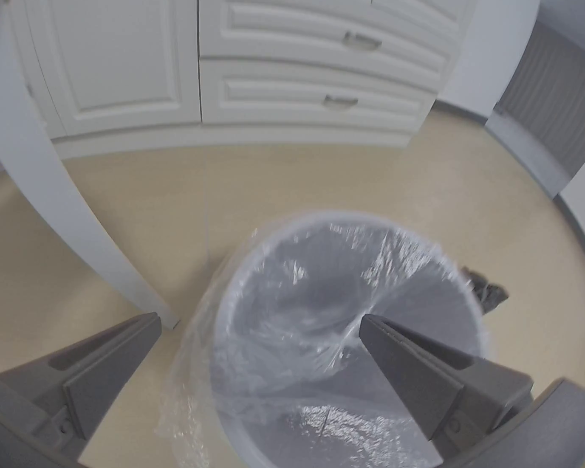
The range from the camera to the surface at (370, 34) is 41 centimetres.
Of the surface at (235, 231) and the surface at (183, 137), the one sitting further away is the surface at (183, 137).
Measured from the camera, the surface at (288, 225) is 18 centimetres away.
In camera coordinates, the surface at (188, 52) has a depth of 35 centimetres.
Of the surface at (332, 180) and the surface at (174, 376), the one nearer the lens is the surface at (174, 376).
